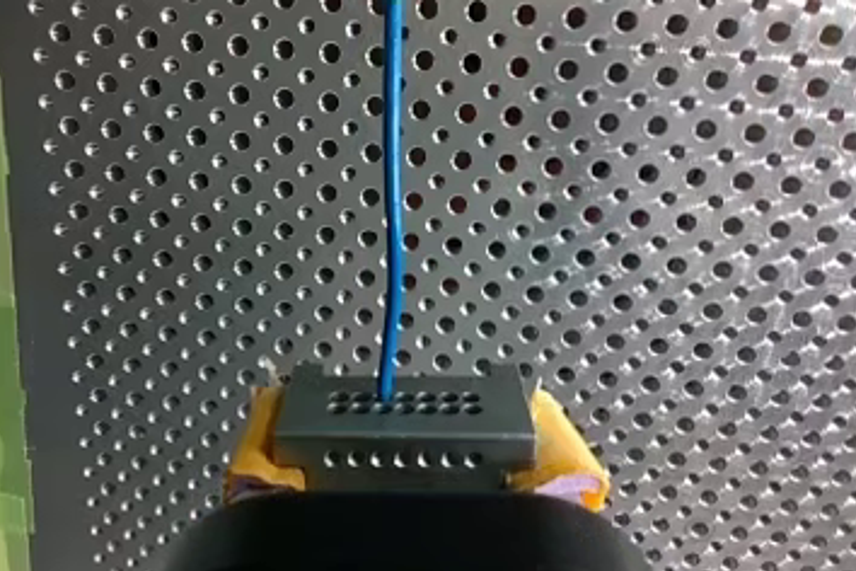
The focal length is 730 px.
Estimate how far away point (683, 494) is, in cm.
37.4
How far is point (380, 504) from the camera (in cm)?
8.2
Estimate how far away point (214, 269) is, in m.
0.355
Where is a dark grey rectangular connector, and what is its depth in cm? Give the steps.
Pixel: (436, 441)
Edges: (276, 428), (533, 428)
Span in the image = 533 - 276 = 257 px
True span: about 4.0 cm
Distance from the camera = focal length * true span / span in the image = 730 * 4.0 / 257 = 11.4 cm
